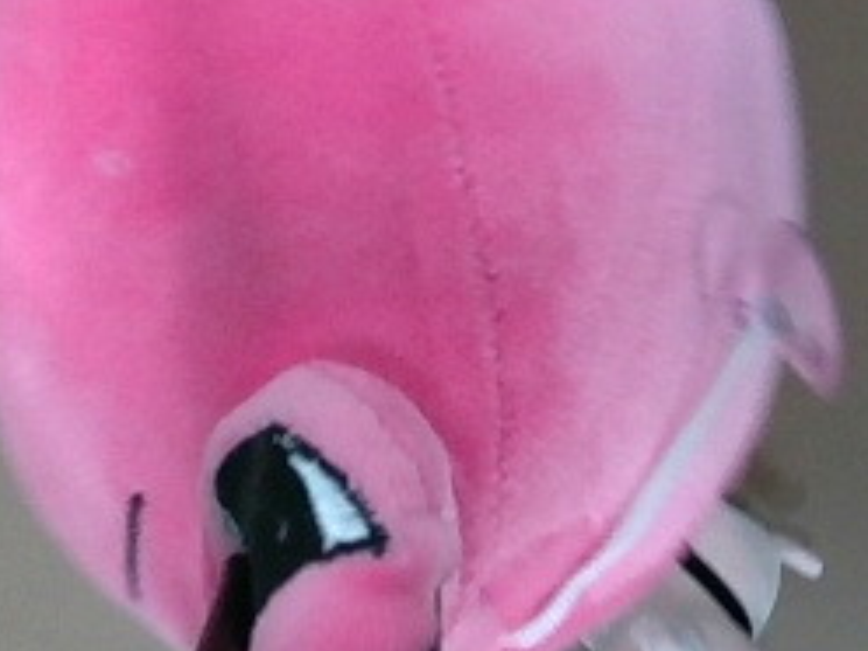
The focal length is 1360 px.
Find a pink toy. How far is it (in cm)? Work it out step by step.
Pixel: (365, 120)
Endpoints: (8, 457), (789, 94)
Span in the image = sqrt((789 - 8)**2 + (457 - 94)**2) = 861 px
Real span ~ 11.6 cm
Distance = focal length * real span / span in the image = 1360 * 11.6 / 861 = 18.3 cm
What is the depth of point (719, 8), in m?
0.192
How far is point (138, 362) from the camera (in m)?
0.172
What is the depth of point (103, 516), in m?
0.165
